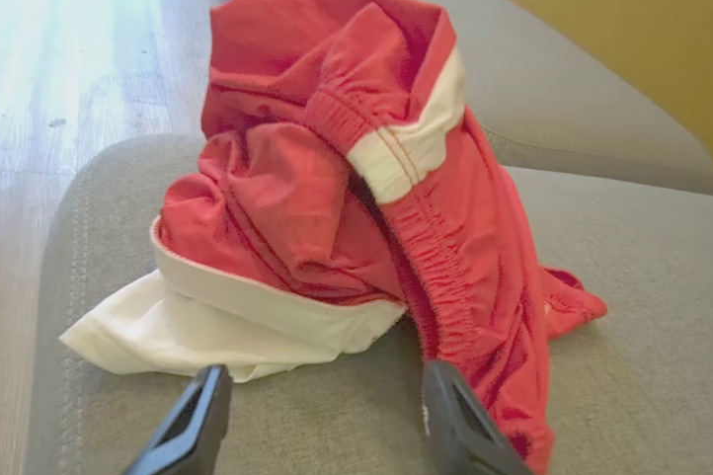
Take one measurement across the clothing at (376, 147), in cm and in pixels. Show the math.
True span ≈ 15.2 cm
Opposite edges: (324, 361), (412, 0)
Apparent span = √((412 - 324)² + (361 - 0)²) = 372 px
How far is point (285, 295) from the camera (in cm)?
19.0
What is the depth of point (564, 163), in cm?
62.9
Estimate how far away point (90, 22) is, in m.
1.32
